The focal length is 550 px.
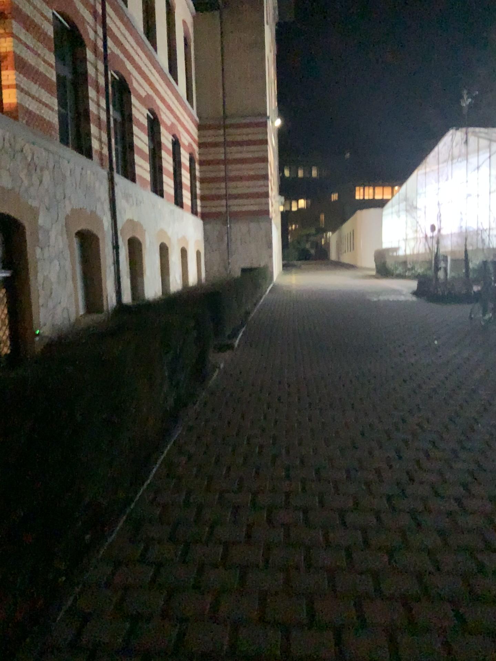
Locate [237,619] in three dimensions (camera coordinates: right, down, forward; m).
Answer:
(-0.04, 1.16, 2.15)

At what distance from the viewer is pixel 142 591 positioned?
2344mm

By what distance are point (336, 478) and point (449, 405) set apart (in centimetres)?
191

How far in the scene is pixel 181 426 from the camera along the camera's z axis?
4.52 m

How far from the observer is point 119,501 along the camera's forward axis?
10.5 ft

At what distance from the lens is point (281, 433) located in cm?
428

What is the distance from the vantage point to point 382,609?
2.22m

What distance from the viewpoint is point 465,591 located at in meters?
2.32

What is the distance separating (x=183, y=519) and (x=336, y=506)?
0.85 metres

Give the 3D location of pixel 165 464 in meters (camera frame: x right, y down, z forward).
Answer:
(-0.55, 0.95, 3.70)

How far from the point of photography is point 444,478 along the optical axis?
11.3 ft

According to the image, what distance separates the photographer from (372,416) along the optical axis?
471 centimetres

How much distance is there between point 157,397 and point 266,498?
160cm

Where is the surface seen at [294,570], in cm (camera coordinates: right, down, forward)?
(22, 112, 250)

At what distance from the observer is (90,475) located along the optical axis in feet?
10.1

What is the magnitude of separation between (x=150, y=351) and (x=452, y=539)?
2499 mm

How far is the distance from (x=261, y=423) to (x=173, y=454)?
92 centimetres
